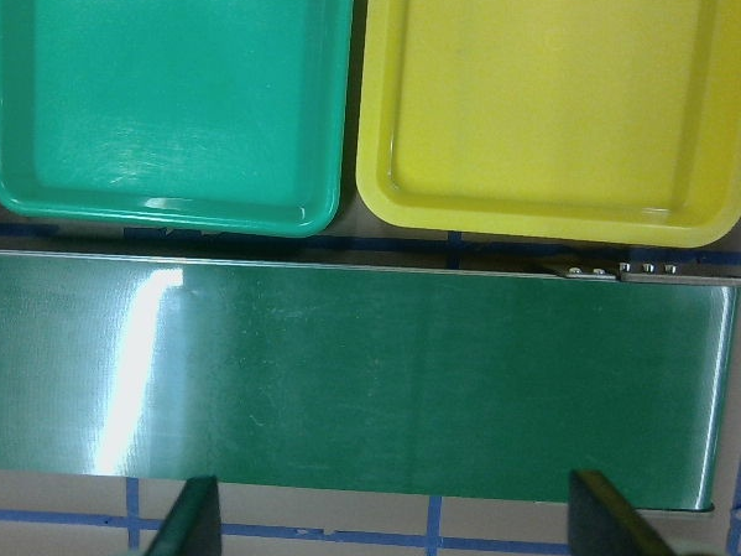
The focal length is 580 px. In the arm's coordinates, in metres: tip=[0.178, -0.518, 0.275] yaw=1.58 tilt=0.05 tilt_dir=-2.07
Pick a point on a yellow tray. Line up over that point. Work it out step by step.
Yellow tray: pixel (569, 110)
Where the gripper would land: (382, 340)
Offset right in the image: about 0.134 m
Offset up in the image: about 0.152 m
Image right, in the arm's axes = (cos(yaw), sin(yaw)) = (cos(1.58), sin(1.58)) = (-0.009, 1.000)
Image up, in the arm's axes = (-sin(yaw), cos(yaw)) = (-1.000, -0.009)
Move = offset right * image right + offset up * image up = 0.134 * (-0.009, 1.000) + 0.152 * (-1.000, -0.009) = (-0.153, 0.133) m
New position = tip + move = (0.178, -0.518) + (-0.153, 0.133) = (0.025, -0.385) m
Length of the move = sqrt((-0.153)^2 + 0.133^2) = 0.203 m
Already lined up (within 0.02 m)? 0.203 >= 0.02, so no
